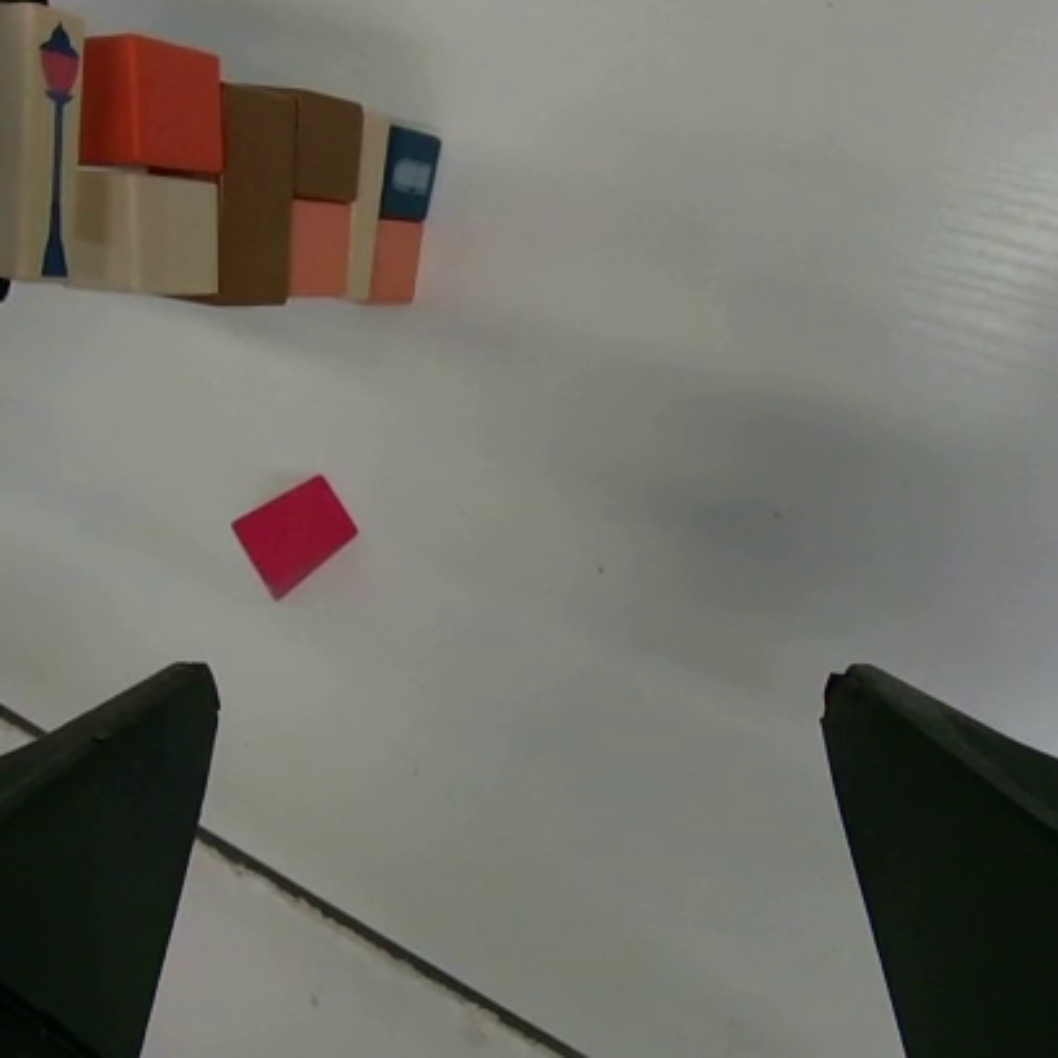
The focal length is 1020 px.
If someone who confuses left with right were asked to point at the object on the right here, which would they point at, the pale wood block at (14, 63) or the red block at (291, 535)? the pale wood block
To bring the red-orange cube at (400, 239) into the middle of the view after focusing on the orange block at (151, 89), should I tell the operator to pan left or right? right
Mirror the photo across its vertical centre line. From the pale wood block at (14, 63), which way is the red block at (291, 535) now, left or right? left
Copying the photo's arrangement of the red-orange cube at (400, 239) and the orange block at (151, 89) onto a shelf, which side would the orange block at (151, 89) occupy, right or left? left
